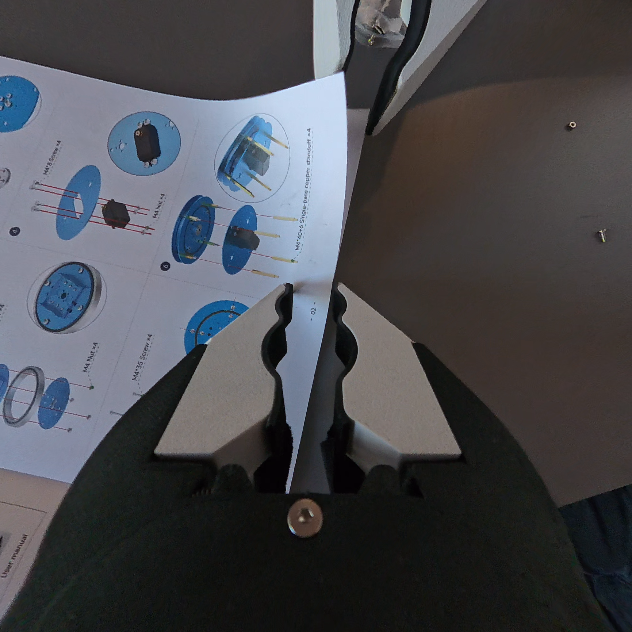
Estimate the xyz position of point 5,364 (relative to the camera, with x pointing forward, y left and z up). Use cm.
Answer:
(14.4, 15.3, -2.4)

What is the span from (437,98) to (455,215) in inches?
3.02

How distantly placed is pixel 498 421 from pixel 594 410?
0.455ft

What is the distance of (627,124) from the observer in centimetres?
18.6

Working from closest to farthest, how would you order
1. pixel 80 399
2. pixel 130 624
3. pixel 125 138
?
pixel 130 624 → pixel 80 399 → pixel 125 138

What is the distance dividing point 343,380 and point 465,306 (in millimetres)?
113

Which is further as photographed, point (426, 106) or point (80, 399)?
point (426, 106)

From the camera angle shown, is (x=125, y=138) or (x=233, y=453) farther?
(x=125, y=138)

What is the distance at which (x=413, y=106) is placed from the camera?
0.179m

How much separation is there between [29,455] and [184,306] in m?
0.098

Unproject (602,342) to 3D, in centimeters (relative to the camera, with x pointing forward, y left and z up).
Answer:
(16.4, -15.9, -1.4)

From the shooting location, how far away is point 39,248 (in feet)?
0.502

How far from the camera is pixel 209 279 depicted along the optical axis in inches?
6.15

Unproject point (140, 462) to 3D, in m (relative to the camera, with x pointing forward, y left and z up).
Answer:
(0.063, 0.037, -0.031)

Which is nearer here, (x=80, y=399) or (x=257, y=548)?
(x=257, y=548)

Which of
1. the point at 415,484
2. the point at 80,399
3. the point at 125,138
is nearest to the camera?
the point at 415,484

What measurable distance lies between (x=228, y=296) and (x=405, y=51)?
13.5 centimetres

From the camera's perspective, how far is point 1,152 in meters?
0.159

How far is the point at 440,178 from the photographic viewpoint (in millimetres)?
173

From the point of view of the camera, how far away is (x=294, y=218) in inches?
6.41

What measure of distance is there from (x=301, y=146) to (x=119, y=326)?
0.449 feet

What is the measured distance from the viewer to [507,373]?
6.25 inches

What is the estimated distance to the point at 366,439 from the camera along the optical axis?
0.068 meters
